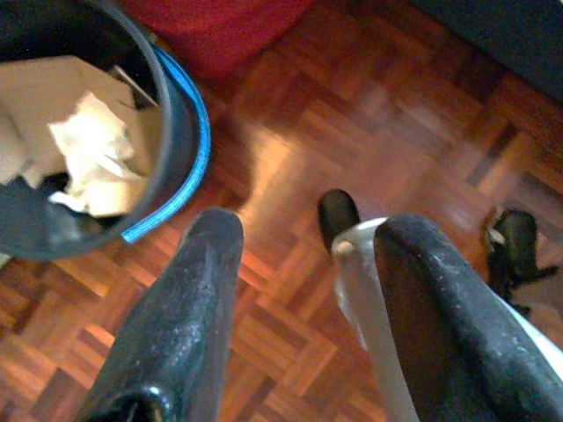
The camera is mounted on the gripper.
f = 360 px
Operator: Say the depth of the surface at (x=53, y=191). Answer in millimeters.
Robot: I'd estimate 520 mm.
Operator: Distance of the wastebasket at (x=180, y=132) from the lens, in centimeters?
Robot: 41.0 cm.
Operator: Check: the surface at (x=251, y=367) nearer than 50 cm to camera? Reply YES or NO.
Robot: NO
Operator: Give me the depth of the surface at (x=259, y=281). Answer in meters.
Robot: About 0.667 m.
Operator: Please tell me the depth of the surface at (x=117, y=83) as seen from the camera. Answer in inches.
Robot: About 17.6 in from the camera.
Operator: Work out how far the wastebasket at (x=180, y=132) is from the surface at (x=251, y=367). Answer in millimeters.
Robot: Approximately 476 mm.
